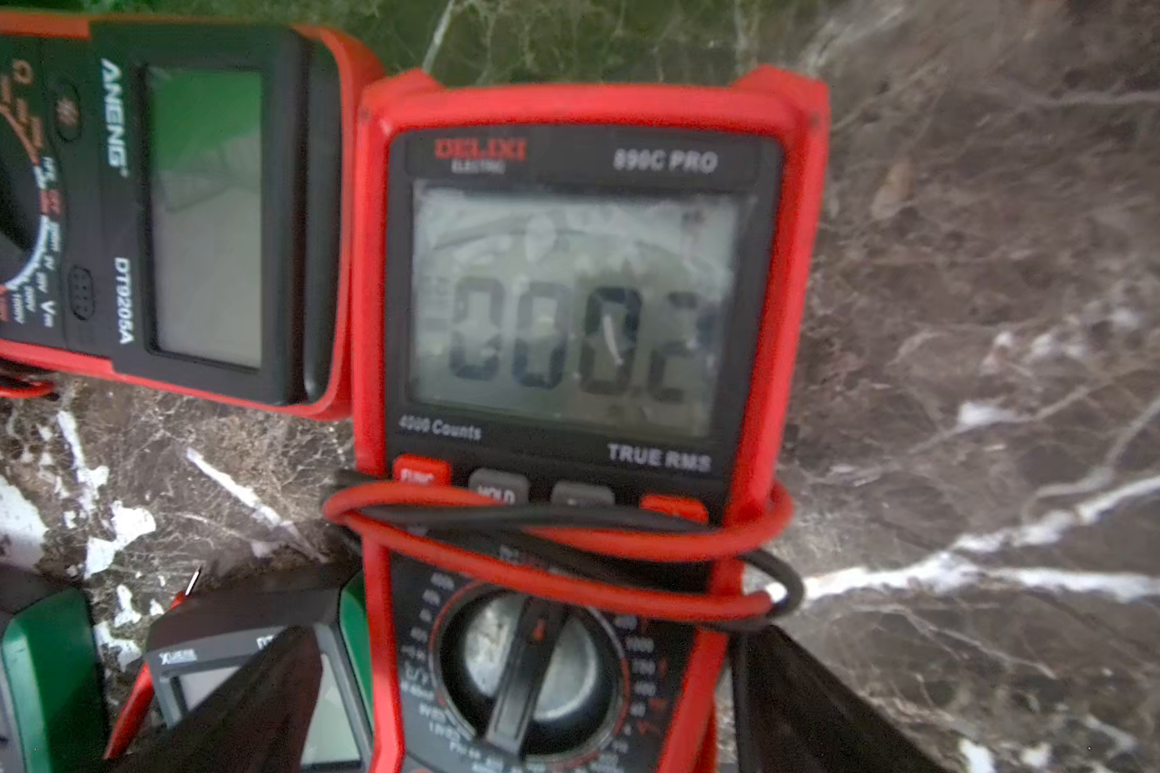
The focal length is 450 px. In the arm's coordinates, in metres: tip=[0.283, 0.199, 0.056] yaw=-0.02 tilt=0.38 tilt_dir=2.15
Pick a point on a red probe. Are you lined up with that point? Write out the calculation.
Red probe: at (136, 707)
Where the gripper would land: (529, 652)
Gap right in the image ~ -0.170 m
Gap up in the image ~ -0.078 m
Image right, in the arm's axes = (cos(yaw), sin(yaw)) = (cos(-0.02), sin(-0.02)) = (1.000, -0.020)
Image up, in the arm's axes = (-sin(yaw), cos(yaw)) = (0.020, 1.000)
Move = gap right * image right + gap up * image up = -0.170 * (1.000, -0.020) + (-0.078) * (0.020, 1.000) = (-0.172, -0.075) m
Goal = tip + move = (0.283, 0.199) + (-0.172, -0.075) = (0.111, 0.124) m
Distance to move = sqrt((-0.172)**2 + (-0.075)**2) = 0.188 m
Lined up (within 0.02 m)? 0.188 >= 0.02, so no
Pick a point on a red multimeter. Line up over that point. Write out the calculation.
Red multimeter: at (586, 227)
Where the gripper would land: (529, 652)
Gap right in the image ~ 0.011 m
Gap up in the image ~ 0.079 m
Image right, in the arm's axes = (cos(yaw), sin(yaw)) = (cos(-0.02), sin(-0.02)) = (1.000, -0.020)
Image up, in the arm's axes = (-sin(yaw), cos(yaw)) = (0.020, 1.000)
Move = gap right * image right + gap up * image up = 0.011 * (1.000, -0.020) + 0.079 * (0.020, 1.000) = (0.013, 0.079) m
Goal = tip + move = (0.283, 0.199) + (0.013, 0.079) = (0.296, 0.278) m
Distance to move = sqrt(0.013**2 + 0.079**2) = 0.080 m
Lined up before the move (within 0.02 m)? 0.080 >= 0.02, so no
